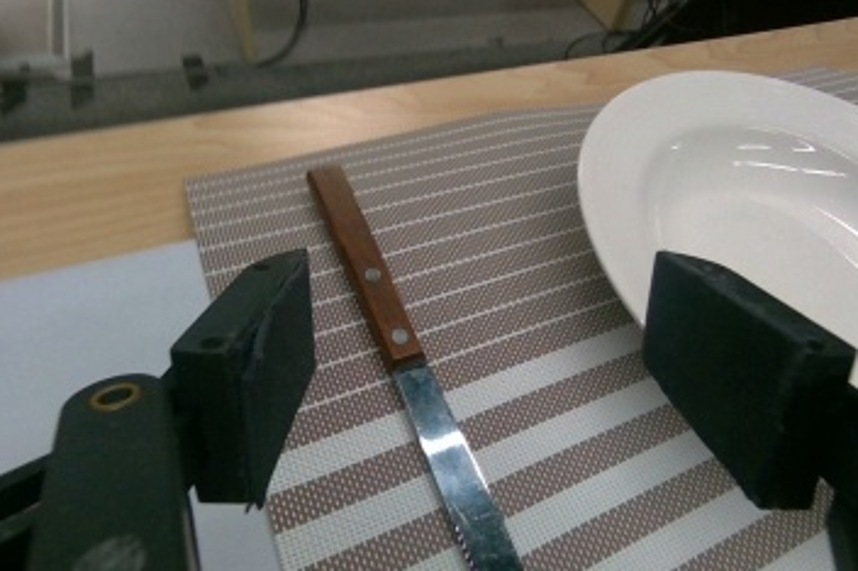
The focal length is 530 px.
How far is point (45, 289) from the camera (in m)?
0.19
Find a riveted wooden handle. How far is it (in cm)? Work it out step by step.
Location: (366, 272)
Opposite edges: (346, 275), (382, 259)
Apparent span = √((382 - 346)² + (275 - 259)²) = 39 px
True span ≈ 1.5 cm
Distance = focal length × true span / apparent span = 530 × 1.5 / 39 = 20.4 cm
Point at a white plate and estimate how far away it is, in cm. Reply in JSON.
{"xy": [744, 174], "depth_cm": 26.2}
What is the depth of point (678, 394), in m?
0.09
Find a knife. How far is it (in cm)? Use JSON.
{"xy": [474, 516], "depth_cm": 16.4}
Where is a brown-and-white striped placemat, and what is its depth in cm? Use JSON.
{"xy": [617, 496], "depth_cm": 17.5}
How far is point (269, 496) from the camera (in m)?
0.16
